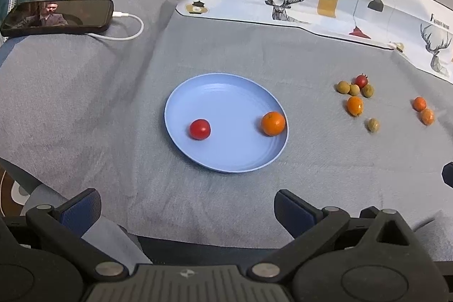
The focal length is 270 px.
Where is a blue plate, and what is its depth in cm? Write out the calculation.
Location: (233, 105)
Endpoints: (170, 95), (281, 150)
Span in the image = sqrt((281 - 170)**2 + (150 - 95)**2) = 124 px
Actual span ~ 19.2 cm
Distance from the camera = focal length * actual span / span in the image = 270 * 19.2 / 124 = 41.8 cm
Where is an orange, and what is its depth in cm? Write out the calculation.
Location: (273, 122)
Endpoints: (261, 129), (284, 118)
Span in the image = sqrt((284 - 261)**2 + (129 - 118)**2) = 25 px
Actual span ~ 4.0 cm
Distance from the camera = focal length * actual span / span in the image = 270 * 4.0 / 25 = 43.2 cm
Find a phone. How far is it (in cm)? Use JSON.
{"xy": [62, 15], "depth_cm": 30.5}
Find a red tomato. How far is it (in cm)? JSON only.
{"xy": [200, 129], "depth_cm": 38.5}
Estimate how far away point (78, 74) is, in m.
0.279
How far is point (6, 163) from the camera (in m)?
0.244
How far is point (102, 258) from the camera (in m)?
0.064
